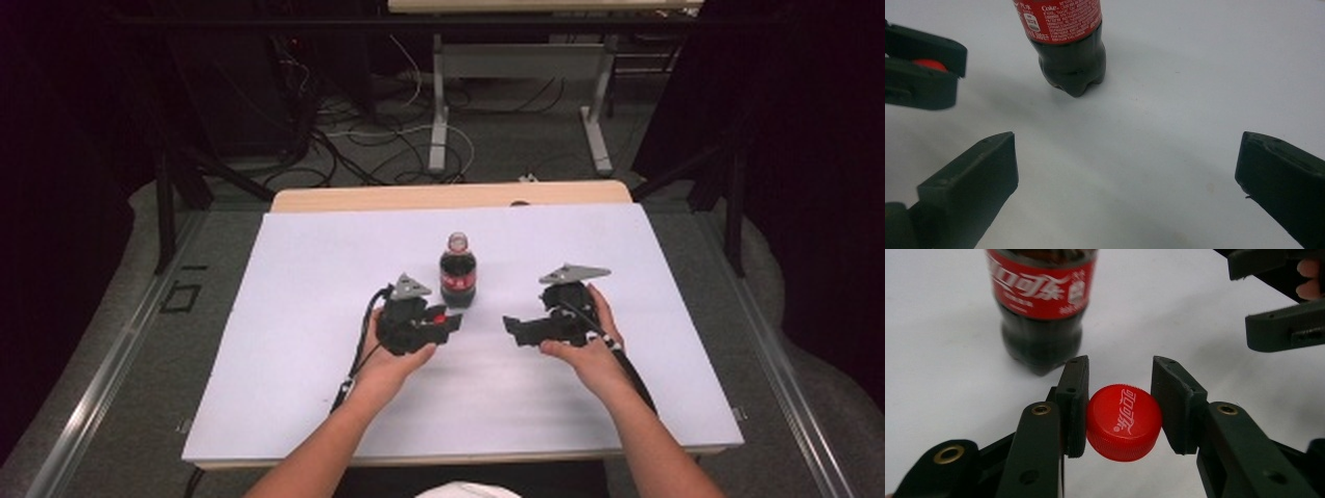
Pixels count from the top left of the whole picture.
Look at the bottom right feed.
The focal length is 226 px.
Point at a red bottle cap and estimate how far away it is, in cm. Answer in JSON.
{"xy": [1124, 421], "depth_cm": 8.6}
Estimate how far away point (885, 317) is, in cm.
18.2
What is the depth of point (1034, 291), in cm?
12.1
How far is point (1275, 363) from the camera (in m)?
0.267
